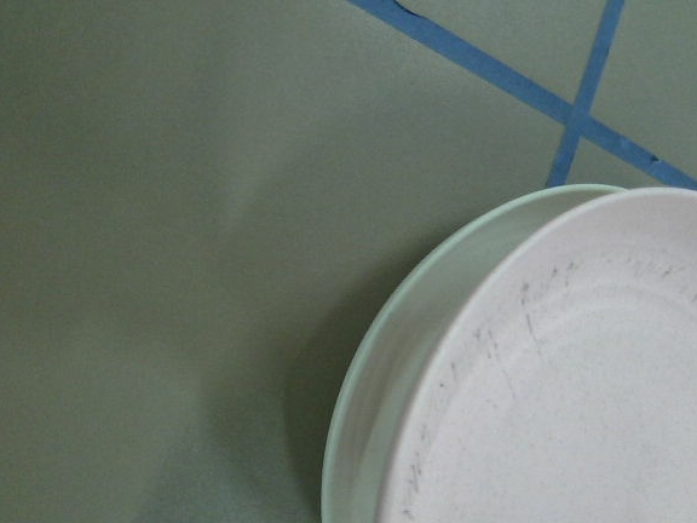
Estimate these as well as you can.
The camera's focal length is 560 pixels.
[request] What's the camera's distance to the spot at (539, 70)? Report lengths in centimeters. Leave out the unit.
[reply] 24.5
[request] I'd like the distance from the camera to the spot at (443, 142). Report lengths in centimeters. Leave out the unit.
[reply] 22.9
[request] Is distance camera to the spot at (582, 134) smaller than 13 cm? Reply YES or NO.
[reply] NO
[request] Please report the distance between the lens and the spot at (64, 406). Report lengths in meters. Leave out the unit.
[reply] 0.182
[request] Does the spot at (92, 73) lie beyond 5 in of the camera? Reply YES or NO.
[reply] YES
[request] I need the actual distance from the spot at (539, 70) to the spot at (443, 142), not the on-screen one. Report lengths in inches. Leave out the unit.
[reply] 2.2
